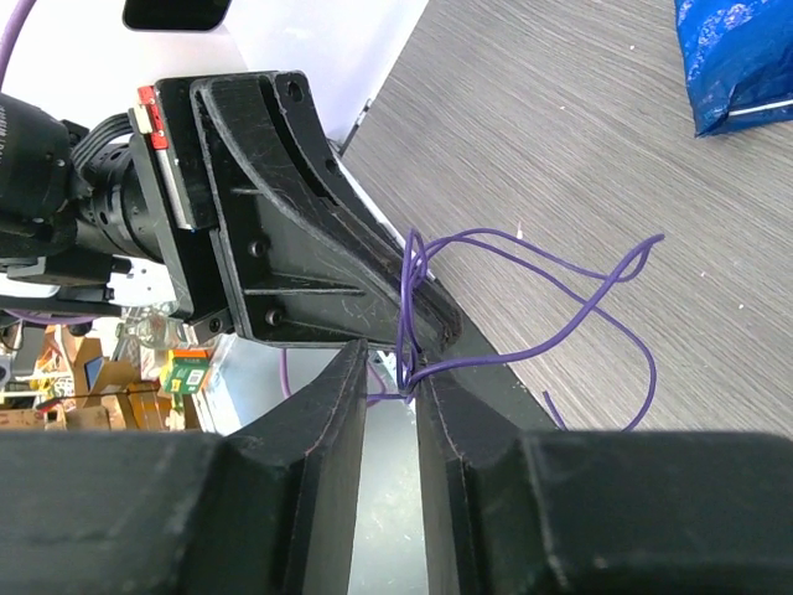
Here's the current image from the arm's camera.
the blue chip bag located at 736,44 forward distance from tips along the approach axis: 269 millimeters.
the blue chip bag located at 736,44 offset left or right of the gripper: Right: 237 millimeters.
